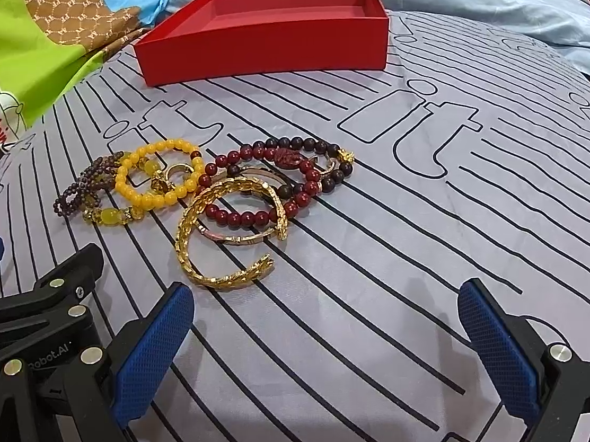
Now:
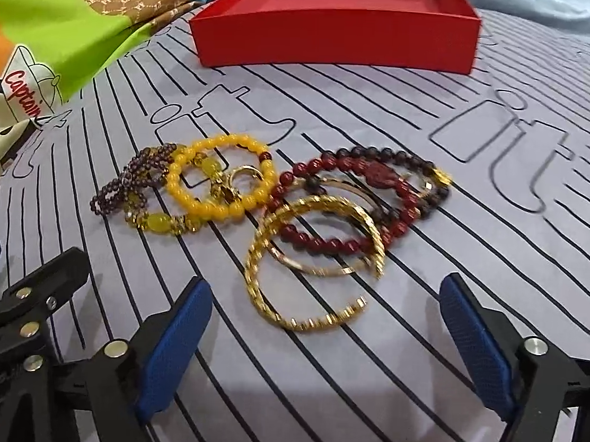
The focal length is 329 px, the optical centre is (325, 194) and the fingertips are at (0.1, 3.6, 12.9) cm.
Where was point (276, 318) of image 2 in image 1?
[200, 279]
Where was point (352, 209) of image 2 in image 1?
[260, 185]
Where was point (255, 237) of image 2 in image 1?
[183, 216]
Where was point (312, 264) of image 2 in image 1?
[232, 236]
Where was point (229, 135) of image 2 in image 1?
[166, 140]
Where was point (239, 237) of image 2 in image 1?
[174, 220]
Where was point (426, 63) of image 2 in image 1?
[342, 64]
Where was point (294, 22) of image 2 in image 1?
[222, 40]
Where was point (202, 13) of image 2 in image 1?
[146, 38]
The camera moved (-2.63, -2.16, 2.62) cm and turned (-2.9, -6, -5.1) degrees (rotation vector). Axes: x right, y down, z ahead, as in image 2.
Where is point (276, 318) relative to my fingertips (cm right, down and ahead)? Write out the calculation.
Match in image 1: (200, 279)
Lens distortion: small
Without the rotation = (200, 279) rotated by (2.9, 6, 5.1) degrees = (233, 250)
Shift in y = 250 − 318 = -68 px
Pixels from centre = 250 − 194 = 56 px
Depth = (focal length × move down − pixels from centre × move ahead) / shift = (329 × (-2.16) − 56 × 2.62) / (-68) = (-710.64 − 146.72) / (-68) = -857.36 / (-68) = 12.6 cm
Right of the camera ≈ -2.0 cm
Down from the camera ≈ 5.0 cm
Offset = (right, down, depth) − fingertips = (-2.0, 5.0, 12.6) − (0.1, 3.6, 12.9) = (-2.1, 1.4, -0.3) cm
Is that point where the fingertips would close? maybe
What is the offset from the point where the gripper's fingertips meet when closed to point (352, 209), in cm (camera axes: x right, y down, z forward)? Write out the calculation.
Match in image 1: (260, 185)
Lens distortion: small
Without the rotation = (260, 185) rotated by (2.9, 6, 5.1) degrees = (297, 164)
Shift in x = 297 − 352 = -55 px
Pixels from centre = 297 − 325 = -28 px
Depth = (focal length × move right − pixels from centre × move ahead) / shift = (329 × (-2.63) − (-28) × 2.62) / (-55) = (-865.27 − (-73.36)) / (-55) = -791.91 / (-55) = 14.4 cm
Right of the camera = (x − centre x) × depth / focal length = (352 − 325) × 14.4 / 329 = 1.2 cm
Down from the camera = (y − centre y) × depth / focal length = (209 − 194) × 14.4 / 329 = 0.7 cm
Offset = (right, down, depth) − fingertips = (1.2, 0.7, 14.4) − (0.1, 3.6, 12.9) = (1.1, -2.9, 1.5) cm
Is that point where the fingertips would close? no
